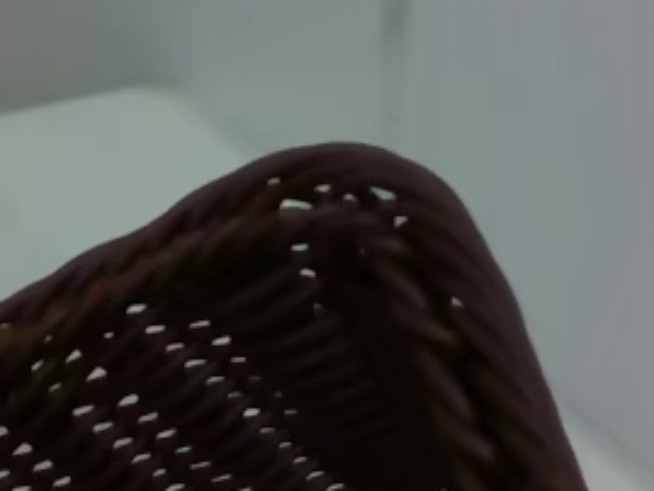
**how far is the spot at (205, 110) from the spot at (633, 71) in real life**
around 13.4 in

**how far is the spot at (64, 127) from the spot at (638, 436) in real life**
around 14.5 in

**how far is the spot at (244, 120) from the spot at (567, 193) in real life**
around 10.0 in

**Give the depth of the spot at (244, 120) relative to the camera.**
around 32.2 in

